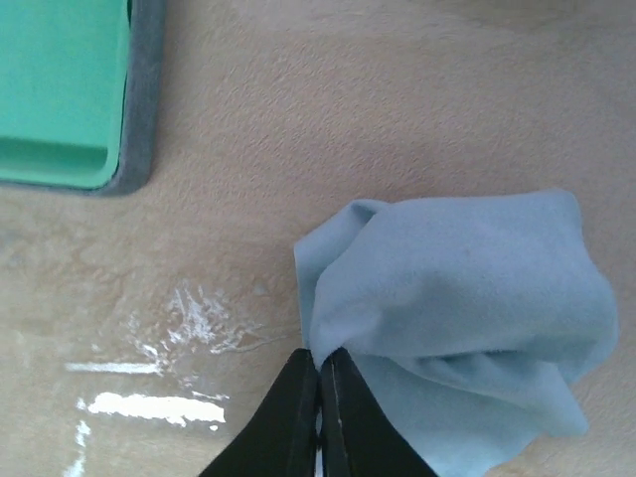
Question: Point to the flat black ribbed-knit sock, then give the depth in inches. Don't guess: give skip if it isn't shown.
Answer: skip

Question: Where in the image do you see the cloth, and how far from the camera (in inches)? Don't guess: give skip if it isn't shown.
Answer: x=457, y=318, 3 in

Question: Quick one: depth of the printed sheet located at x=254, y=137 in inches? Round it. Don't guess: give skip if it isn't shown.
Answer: skip

